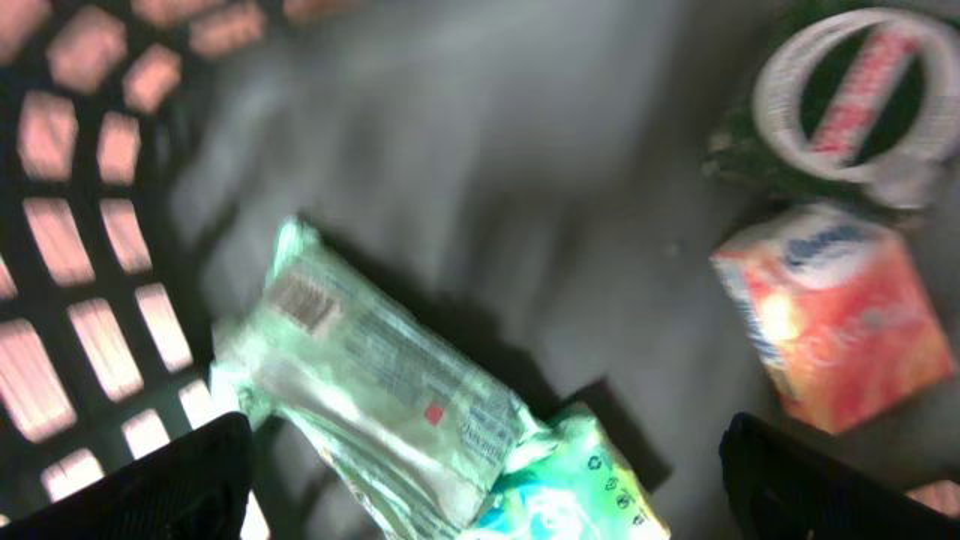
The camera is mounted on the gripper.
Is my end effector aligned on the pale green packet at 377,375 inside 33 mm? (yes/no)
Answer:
No.
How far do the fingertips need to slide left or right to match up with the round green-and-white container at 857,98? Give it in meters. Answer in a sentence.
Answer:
The lateral move that lines the hand up with the round green-and-white container at 857,98 is 0.12 m right.
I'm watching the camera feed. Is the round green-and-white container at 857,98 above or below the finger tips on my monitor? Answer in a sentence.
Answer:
In the 2D image, the round green-and-white container at 857,98 is above the finger tips.
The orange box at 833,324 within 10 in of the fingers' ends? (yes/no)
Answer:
Yes.
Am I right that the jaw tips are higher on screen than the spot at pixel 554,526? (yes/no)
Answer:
Yes.
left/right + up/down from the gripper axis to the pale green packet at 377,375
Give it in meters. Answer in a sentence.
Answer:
In the gripper's frame, pointing the fingers straight at the pale green packet at 377,375 calls for a shift of 0.03 m left and 0.03 m down.
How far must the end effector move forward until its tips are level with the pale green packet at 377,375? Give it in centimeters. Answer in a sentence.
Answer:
Counting only the direction the gripper points, the pale green packet at 377,375 is ahead of the jaw tips by 6 cm.
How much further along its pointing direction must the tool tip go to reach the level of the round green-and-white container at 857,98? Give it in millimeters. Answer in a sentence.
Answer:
Along the tool axis, the round green-and-white container at 857,98 sits beyond the tool tip by 88 mm.
